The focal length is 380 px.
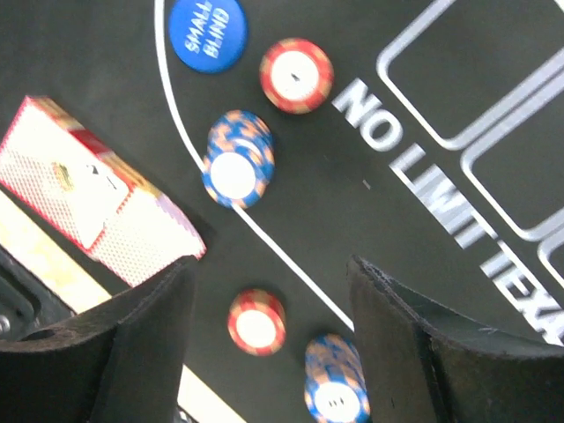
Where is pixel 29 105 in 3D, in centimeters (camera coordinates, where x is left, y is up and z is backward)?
(16.4, 6.9, -24.3)

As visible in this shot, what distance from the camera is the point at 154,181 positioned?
0.27 metres

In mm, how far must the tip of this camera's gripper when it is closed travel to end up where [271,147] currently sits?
124

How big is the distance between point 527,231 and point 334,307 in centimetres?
13.5

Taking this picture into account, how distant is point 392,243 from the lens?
10.20 inches

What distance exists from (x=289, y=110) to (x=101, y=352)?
0.618 feet

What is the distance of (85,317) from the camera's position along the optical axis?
8.6 cm

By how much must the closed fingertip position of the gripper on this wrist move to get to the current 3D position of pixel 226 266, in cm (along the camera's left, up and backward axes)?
(3.6, -1.2, -13.3)

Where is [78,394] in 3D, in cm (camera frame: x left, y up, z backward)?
(3.2, -2.9, -5.9)

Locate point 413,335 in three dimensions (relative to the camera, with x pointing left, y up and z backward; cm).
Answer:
(-2.8, -2.6, -8.0)

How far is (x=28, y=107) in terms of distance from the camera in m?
0.24

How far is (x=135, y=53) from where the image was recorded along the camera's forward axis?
247 mm

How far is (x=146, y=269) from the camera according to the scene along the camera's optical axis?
0.27m

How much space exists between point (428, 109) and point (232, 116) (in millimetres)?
121

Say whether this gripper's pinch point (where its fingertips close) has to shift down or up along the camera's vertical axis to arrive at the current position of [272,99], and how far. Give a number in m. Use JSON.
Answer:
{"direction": "up", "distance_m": 0.095}

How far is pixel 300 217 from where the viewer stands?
262 millimetres

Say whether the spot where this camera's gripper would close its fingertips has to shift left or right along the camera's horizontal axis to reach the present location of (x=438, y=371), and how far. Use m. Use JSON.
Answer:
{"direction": "right", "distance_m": 0.033}

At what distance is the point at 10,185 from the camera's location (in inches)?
10.28

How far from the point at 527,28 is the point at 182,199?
234 millimetres

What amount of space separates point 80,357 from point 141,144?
224 mm

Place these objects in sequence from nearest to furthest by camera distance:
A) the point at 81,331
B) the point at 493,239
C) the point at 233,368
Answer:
the point at 81,331 < the point at 493,239 < the point at 233,368

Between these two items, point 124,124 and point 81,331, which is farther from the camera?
point 124,124

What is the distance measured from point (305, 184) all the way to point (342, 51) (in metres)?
0.09

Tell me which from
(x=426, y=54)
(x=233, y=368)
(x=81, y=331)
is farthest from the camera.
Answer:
(x=233, y=368)

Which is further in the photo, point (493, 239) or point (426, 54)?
point (493, 239)

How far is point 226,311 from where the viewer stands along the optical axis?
29.1 centimetres

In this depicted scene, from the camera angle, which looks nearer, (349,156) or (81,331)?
(81,331)
